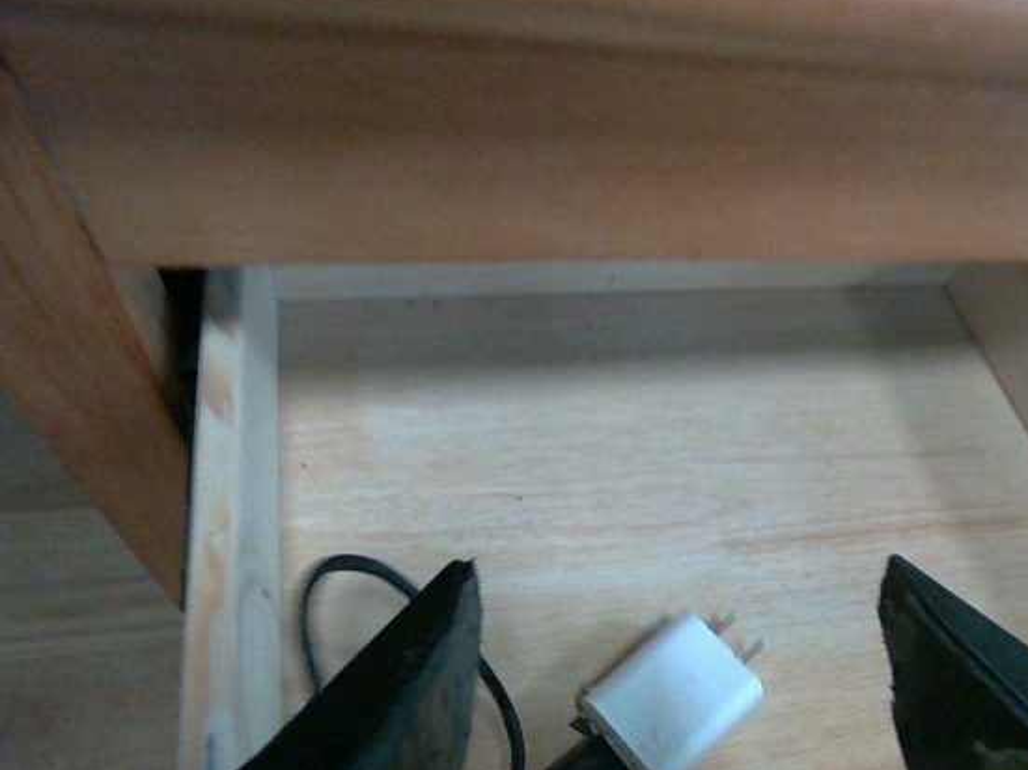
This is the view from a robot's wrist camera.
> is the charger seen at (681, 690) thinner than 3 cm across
No.
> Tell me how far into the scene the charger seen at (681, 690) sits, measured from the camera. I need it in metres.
0.243 m.
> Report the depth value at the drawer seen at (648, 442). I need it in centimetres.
31.8 cm.
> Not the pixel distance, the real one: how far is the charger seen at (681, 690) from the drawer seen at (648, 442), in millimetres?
111 mm.
